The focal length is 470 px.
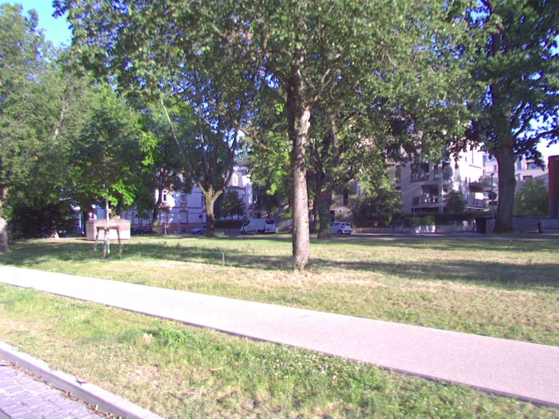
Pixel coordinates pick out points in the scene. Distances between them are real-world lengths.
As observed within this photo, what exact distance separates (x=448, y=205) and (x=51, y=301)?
2059 inches

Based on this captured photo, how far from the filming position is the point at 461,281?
849 cm

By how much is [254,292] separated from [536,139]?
25716 millimetres

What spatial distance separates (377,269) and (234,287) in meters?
3.75

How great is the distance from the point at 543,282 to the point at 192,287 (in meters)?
6.77

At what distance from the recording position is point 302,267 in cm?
1237

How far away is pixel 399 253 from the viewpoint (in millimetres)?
16522

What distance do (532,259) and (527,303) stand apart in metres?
7.47

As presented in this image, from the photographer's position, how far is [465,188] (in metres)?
65.3

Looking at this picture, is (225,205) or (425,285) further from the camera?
(225,205)

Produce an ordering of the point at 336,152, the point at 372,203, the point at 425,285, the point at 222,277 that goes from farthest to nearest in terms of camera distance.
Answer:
the point at 372,203 → the point at 336,152 → the point at 222,277 → the point at 425,285

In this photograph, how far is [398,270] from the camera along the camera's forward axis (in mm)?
10650

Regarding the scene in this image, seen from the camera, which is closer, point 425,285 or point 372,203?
point 425,285

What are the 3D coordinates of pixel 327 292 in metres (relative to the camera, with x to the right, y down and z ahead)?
(0.86, 1.41, 8.17)

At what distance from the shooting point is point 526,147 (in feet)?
92.3

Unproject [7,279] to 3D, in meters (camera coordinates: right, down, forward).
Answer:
(-7.36, 1.86, 13.35)

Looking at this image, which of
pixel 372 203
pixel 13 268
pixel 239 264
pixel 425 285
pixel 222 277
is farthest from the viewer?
pixel 372 203

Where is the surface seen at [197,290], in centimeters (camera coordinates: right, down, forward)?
(-166, 161, 970)

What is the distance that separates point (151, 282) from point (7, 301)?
115 inches

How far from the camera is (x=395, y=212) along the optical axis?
5324cm

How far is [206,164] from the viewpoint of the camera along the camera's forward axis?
39070mm

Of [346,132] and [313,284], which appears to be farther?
[346,132]

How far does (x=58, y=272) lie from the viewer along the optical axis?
14.6 m
